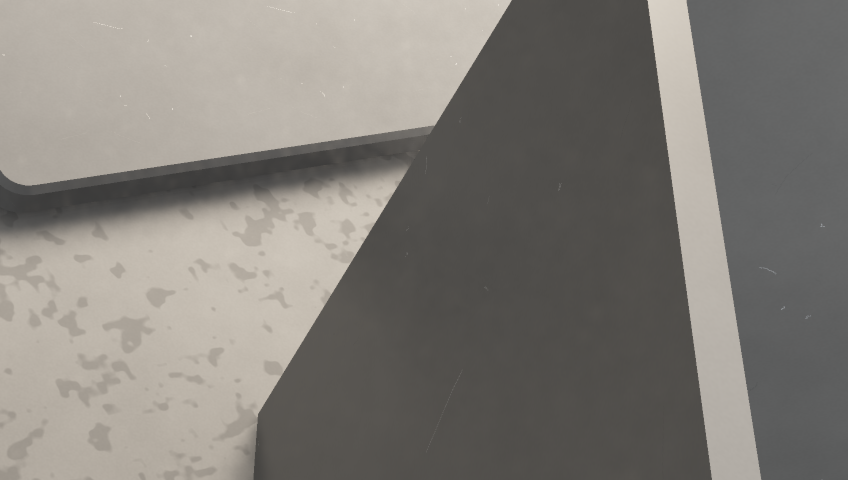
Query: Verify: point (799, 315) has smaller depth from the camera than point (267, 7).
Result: Yep.
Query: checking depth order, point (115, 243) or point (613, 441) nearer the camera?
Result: Point (613, 441).
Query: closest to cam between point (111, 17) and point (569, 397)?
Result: Point (569, 397).
